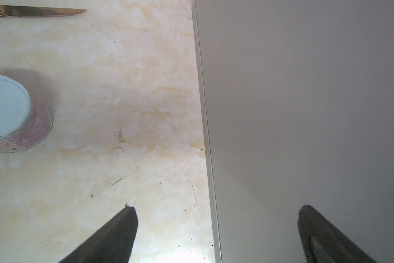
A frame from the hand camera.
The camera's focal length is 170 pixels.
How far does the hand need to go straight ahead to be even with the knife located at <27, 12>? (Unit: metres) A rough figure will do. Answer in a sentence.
Only counting the approach direction, the knife located at <27, 12> is forward of the fingertip plane by 0.26 metres.

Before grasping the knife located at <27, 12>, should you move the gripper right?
Nope

